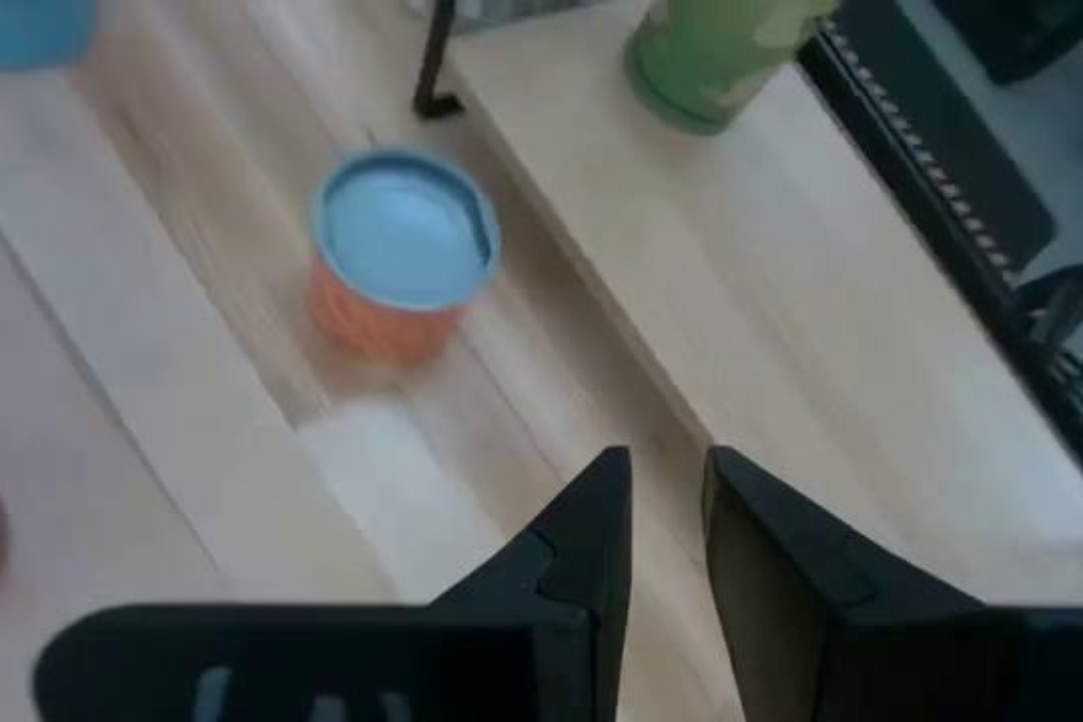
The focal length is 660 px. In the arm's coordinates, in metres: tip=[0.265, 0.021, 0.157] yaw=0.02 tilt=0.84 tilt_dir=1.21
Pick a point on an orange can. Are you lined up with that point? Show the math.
Orange can: pixel (404, 211)
Going straight down, the gripper lands at: (465, 570)
Error right in the image ≈ -0.045 m
Error up in the image ≈ 0.114 m
Image right, in the arm's axes = (cos(yaw), sin(yaw)) = (cos(0.02), sin(0.02)) = (1.000, 0.020)
Image up, in the arm's axes = (-sin(yaw), cos(yaw)) = (-0.020, 1.000)
Move = error right · image right + error up · image up = -0.045 · (1.000, 0.020) + 0.114 · (-0.020, 1.000) = (-0.047, 0.113) m
Goal = tip + move = (0.265, 0.021) + (-0.047, 0.113) = (0.218, 0.134) m
Length of the move = √((-0.047)² + 0.113²) = 0.122 m
Lined up (within 0.02 m)? 0.122 ≥ 0.02, so no
